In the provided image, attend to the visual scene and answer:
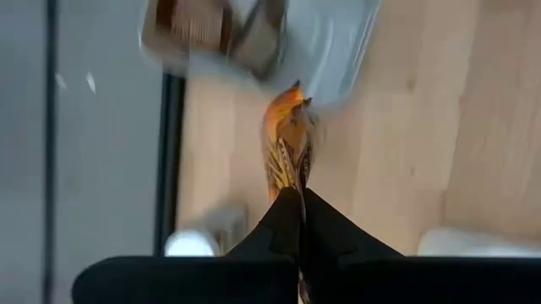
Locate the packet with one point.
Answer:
(286,152)

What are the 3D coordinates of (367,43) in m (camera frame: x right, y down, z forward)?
(0.098, -0.115, 0.282)

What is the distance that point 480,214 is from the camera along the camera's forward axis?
0.908ft

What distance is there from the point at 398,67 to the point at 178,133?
0.253 meters

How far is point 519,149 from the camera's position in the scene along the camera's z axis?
266 mm

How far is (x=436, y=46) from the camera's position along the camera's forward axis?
0.271m

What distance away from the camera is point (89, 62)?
49.46 inches

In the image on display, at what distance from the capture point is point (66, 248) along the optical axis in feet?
4.483

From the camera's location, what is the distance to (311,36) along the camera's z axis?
29.0cm

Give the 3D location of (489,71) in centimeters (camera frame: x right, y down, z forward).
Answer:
(21.2, -8.2, 26.5)

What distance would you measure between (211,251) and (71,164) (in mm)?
1442

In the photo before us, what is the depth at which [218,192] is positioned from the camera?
1.059ft

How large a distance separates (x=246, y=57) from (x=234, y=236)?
0.605 ft

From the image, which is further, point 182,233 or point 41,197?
point 41,197

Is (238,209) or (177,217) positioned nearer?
(238,209)

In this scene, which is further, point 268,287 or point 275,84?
point 275,84

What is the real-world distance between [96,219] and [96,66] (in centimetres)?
72.7

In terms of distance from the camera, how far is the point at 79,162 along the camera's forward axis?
131.1 centimetres
